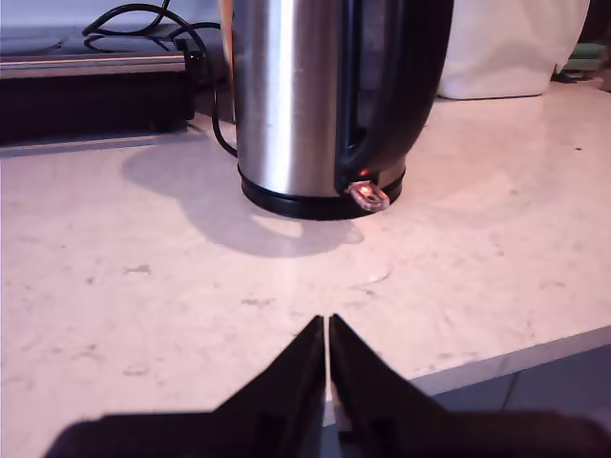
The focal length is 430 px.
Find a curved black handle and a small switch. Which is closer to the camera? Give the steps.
Curved black handle: pixel (406, 87), depth ~ 22.6 cm
Small switch: pixel (368, 197), depth ~ 31.6 cm
Compare the depths: 22.6 < 31.6
Answer: curved black handle
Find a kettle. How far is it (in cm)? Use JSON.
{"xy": [285, 94], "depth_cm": 29.4}
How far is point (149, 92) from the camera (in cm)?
47.8
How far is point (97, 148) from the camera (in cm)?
47.0
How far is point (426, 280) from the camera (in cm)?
27.9
